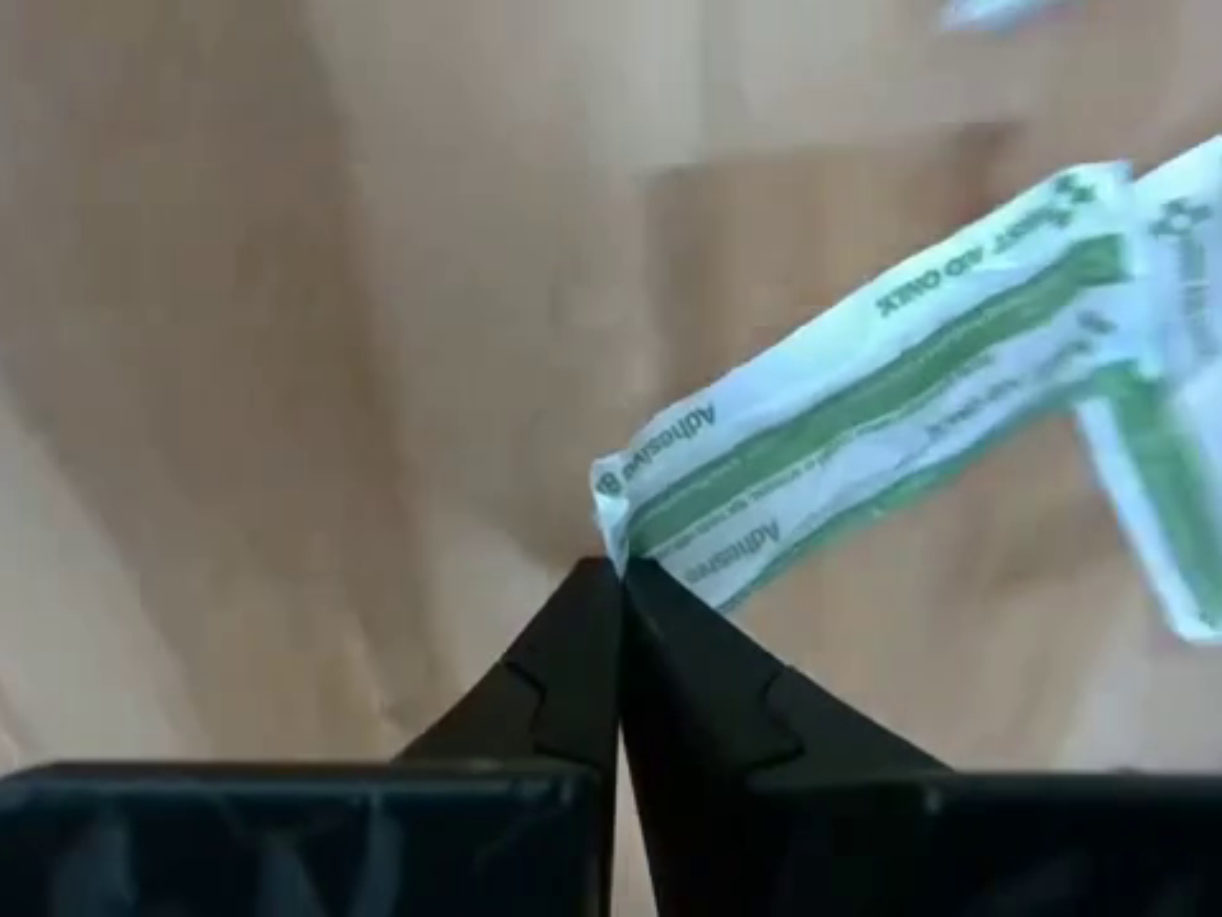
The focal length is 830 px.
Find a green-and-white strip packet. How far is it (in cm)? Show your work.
Location: (991, 329)
Opposite edges: (607, 550), (1141, 253)
Size in the image = sqrt((1141 - 607)**2 + (550 - 253)**2) = 611 px
Physical size ~ 7.7 cm
Distance = focal length * physical size / size in the image = 830 * 7.7 / 611 = 10.5 cm
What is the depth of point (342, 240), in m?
0.087
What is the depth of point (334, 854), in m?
0.035
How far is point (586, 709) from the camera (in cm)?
6.6
